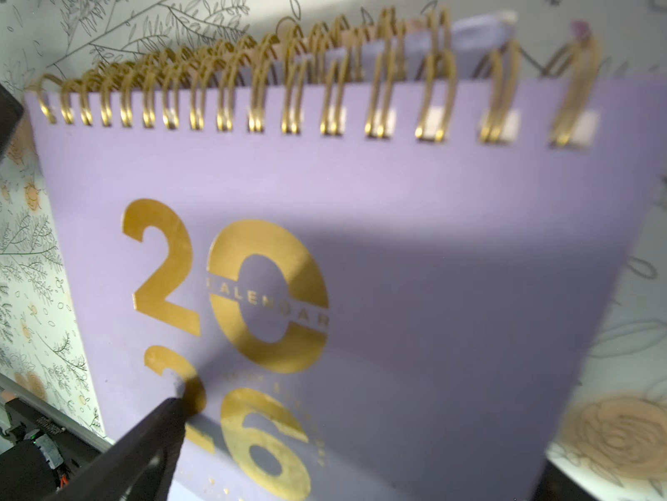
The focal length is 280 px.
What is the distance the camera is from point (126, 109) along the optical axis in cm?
6.8

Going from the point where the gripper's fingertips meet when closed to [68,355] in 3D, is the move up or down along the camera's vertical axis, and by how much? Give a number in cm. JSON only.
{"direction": "down", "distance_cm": 3.5}

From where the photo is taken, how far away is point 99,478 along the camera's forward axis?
2.37 inches

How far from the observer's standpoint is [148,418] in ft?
0.26

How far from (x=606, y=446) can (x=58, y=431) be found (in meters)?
0.43

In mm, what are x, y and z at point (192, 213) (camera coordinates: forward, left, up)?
(70, 37, 9)

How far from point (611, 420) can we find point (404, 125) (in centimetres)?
10.9

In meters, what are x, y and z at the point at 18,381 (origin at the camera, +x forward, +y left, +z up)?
(0.296, 0.360, -0.139)

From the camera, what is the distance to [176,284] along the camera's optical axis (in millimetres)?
81

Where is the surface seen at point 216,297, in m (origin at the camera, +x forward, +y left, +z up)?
(0.077, 0.033, -0.012)

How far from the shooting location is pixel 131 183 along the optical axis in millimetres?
75

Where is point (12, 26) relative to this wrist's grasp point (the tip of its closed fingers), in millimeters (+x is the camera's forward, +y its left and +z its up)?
(73, 200, 185)

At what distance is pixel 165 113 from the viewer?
0.07 metres

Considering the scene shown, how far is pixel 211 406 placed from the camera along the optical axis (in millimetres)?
90

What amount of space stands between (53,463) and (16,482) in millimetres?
26

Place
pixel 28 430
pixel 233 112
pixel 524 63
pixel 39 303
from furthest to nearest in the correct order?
pixel 28 430, pixel 39 303, pixel 524 63, pixel 233 112

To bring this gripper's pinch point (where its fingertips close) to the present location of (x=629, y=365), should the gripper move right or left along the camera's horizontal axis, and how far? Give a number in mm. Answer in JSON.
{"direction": "right", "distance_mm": 92}

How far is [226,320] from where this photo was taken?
0.08 m

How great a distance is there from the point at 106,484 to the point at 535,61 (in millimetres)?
149

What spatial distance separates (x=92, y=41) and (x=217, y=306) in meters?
0.17

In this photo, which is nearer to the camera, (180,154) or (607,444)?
(180,154)

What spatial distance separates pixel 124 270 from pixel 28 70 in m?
0.19

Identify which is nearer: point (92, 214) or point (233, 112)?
point (233, 112)

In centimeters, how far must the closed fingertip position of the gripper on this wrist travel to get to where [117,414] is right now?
9.6

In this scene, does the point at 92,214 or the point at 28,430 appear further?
the point at 28,430

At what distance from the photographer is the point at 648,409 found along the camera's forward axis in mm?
88

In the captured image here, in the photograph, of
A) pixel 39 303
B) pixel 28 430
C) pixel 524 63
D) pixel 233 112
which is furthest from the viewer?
pixel 28 430
